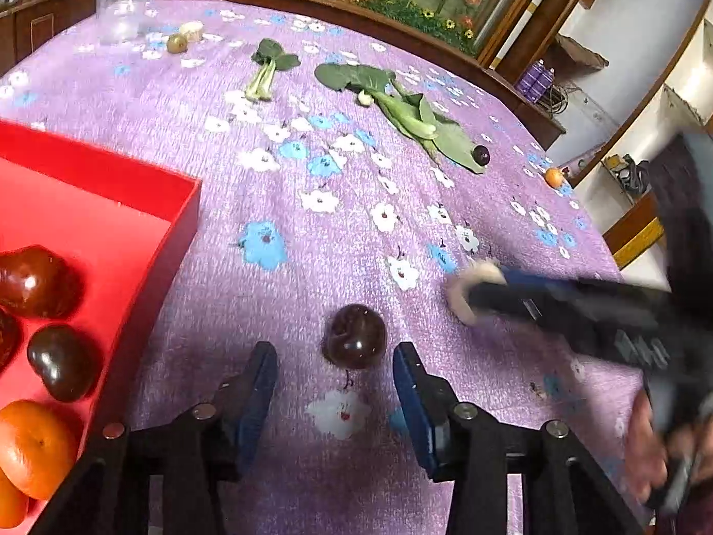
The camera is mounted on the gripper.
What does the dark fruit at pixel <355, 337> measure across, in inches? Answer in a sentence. Width-wise, the dark fruit at pixel <355, 337> comes in at 1.0 inches.
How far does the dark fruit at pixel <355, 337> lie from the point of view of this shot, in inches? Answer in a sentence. The dark fruit at pixel <355, 337> appears at a camera distance of 4.8 inches.
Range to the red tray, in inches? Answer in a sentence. The estimated depth of the red tray from the camera is 5.1 inches.
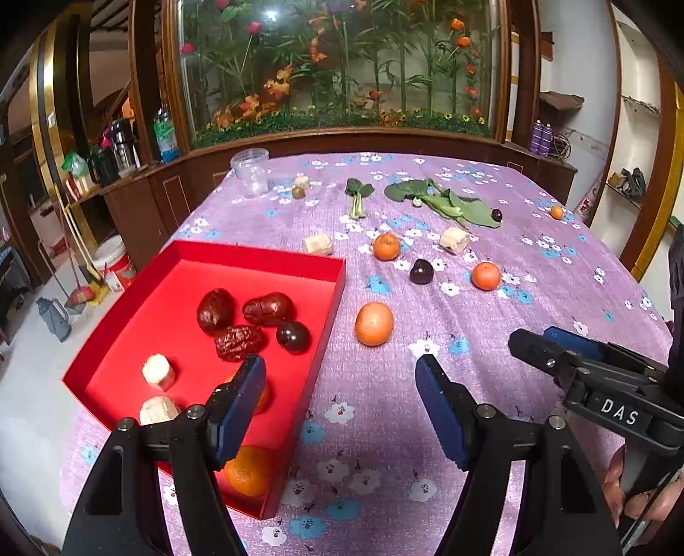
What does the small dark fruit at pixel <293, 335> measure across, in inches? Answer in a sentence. Width-wise, the small dark fruit at pixel <293, 335> comes in at 1.1 inches.
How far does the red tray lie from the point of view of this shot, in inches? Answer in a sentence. The red tray appears at a camera distance of 9.3 inches.
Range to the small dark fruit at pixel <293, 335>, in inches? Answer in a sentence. The estimated depth of the small dark fruit at pixel <293, 335> from the camera is 8.2 inches.
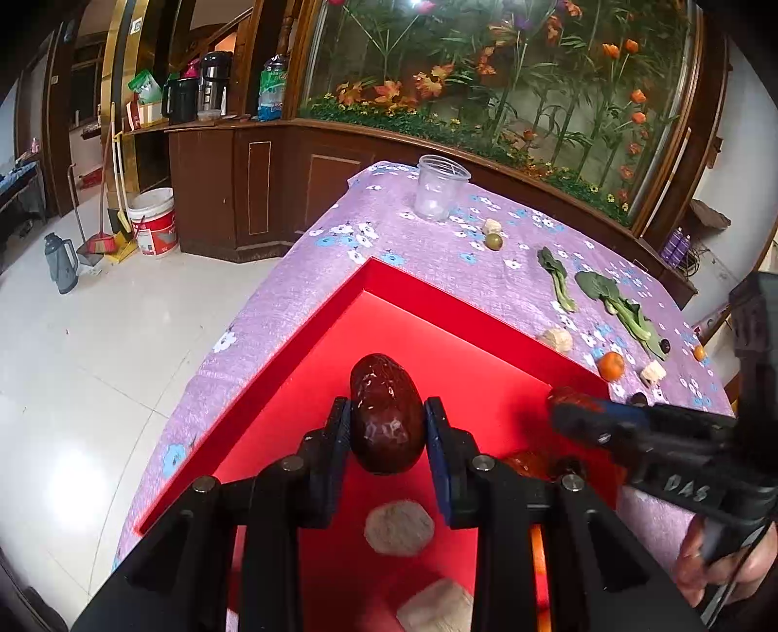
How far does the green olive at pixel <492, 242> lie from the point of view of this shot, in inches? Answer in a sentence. The green olive at pixel <492, 242> appears at a camera distance of 15.3 inches.
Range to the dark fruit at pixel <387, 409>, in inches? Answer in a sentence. The estimated depth of the dark fruit at pixel <387, 409> from the camera is 4.1 inches.
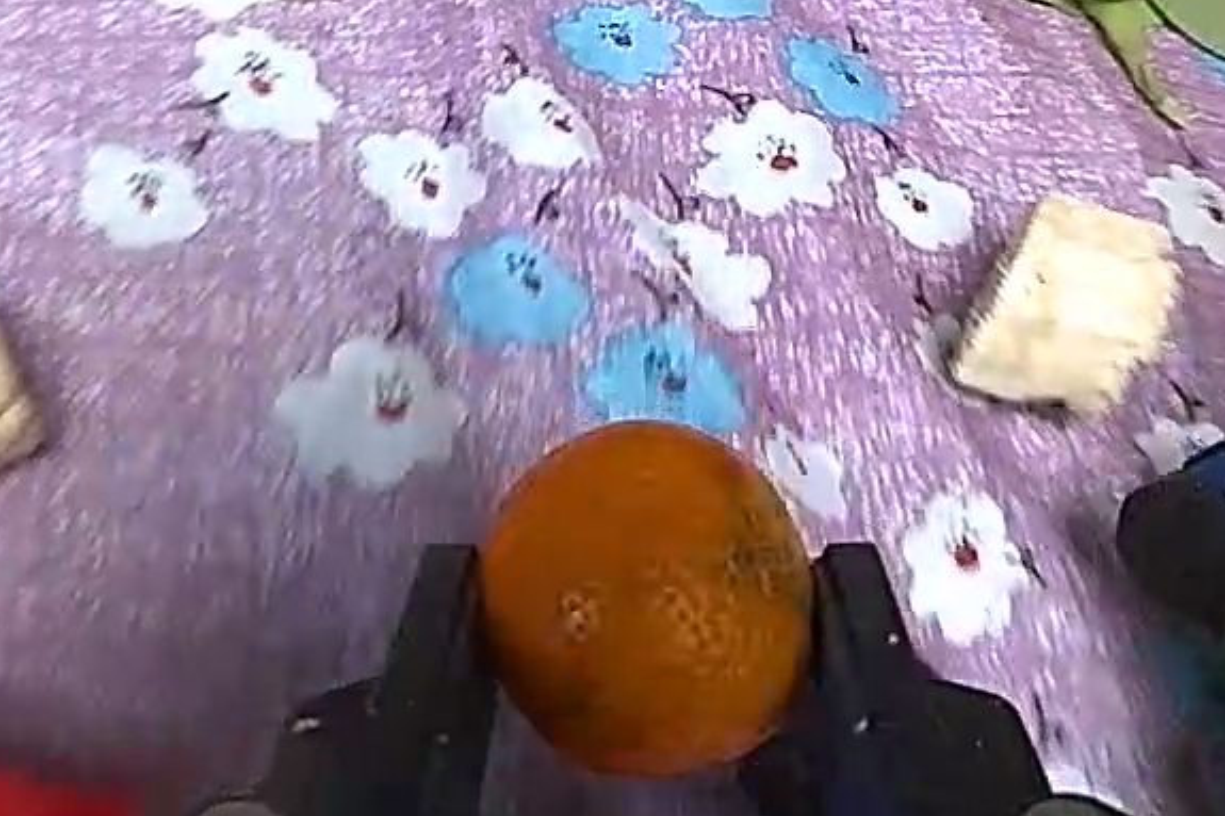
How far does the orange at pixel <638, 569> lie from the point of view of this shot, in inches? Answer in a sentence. The orange at pixel <638, 569> appears at a camera distance of 4.6 inches.
